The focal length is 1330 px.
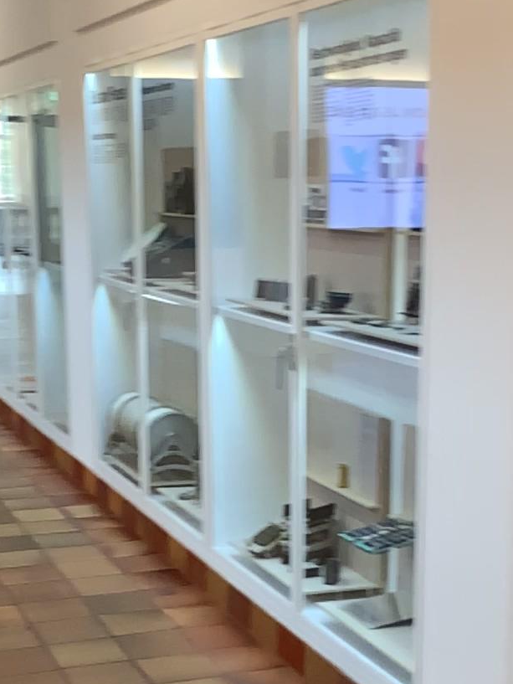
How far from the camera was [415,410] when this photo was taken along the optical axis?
11.4 feet

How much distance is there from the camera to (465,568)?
10.9 ft

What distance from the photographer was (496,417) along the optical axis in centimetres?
318

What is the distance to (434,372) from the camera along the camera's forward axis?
11.1ft

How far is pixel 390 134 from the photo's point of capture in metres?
4.56

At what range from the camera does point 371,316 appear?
4494 mm
